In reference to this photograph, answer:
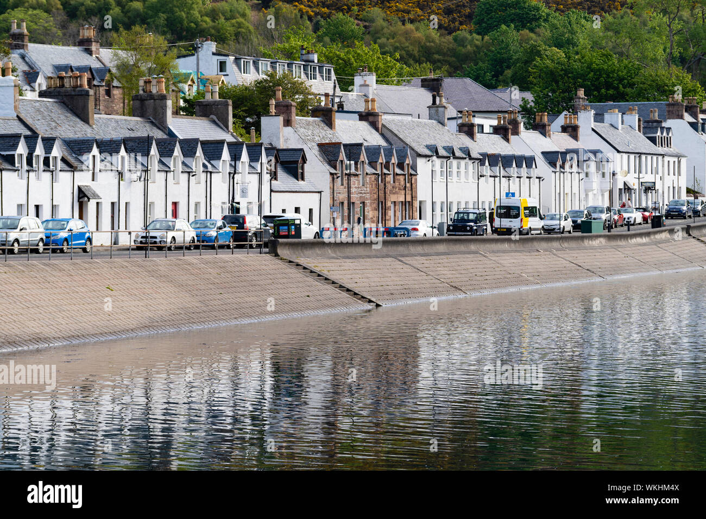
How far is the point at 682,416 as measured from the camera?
28078 millimetres

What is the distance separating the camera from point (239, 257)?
5803 centimetres

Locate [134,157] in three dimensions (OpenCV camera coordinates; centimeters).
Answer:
(-1279, -596, 7225)

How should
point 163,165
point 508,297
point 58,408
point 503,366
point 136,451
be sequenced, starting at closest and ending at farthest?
point 136,451
point 58,408
point 503,366
point 508,297
point 163,165

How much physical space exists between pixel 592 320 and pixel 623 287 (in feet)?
65.4

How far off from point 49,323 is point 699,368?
838 inches

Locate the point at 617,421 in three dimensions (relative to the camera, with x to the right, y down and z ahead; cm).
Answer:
(588, 360, 2748)

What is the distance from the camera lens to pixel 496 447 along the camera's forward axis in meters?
24.5

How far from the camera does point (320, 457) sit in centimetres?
2359

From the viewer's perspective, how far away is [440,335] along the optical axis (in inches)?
1762

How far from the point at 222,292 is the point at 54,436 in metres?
26.2

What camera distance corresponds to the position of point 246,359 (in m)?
37.7

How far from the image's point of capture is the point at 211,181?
78438mm

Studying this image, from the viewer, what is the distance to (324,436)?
2561cm

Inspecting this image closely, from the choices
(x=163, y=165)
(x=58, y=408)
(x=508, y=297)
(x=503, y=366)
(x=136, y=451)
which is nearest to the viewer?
(x=136, y=451)

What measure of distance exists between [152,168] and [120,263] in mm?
22894

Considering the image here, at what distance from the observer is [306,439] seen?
2538cm

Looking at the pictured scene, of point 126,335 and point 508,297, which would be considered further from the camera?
point 508,297

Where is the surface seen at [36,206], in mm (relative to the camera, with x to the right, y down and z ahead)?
(-16925, -2833, 66062)

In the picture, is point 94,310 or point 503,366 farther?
point 94,310

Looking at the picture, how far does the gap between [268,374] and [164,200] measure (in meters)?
41.7

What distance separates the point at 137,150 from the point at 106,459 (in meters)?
50.8

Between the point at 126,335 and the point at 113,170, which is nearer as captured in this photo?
the point at 126,335
